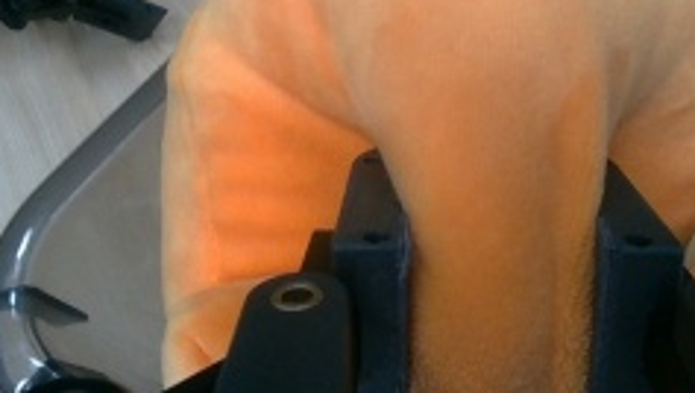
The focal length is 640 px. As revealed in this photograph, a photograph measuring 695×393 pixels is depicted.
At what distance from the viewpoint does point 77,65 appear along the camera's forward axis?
0.345 metres

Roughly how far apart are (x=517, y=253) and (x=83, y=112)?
297 millimetres

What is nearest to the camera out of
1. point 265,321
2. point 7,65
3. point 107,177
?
point 265,321

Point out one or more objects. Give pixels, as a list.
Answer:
- plush toy (485, 65)

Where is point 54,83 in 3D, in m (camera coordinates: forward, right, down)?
(0.341, -0.149, -0.059)

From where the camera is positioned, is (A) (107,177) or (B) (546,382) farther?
(A) (107,177)

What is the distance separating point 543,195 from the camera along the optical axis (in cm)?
8.0

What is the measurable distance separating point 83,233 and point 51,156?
0.186 m

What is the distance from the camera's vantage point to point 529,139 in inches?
3.14

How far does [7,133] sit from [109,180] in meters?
0.210

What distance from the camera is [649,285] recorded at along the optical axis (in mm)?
73

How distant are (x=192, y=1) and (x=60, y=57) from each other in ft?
0.244

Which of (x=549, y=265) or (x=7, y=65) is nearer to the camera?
(x=549, y=265)

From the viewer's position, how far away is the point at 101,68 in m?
0.343

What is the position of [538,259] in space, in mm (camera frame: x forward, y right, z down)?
(80, 24, 8)

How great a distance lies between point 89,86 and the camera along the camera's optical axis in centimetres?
33.8

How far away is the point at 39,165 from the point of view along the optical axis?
31.9 cm

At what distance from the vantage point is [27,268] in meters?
0.143
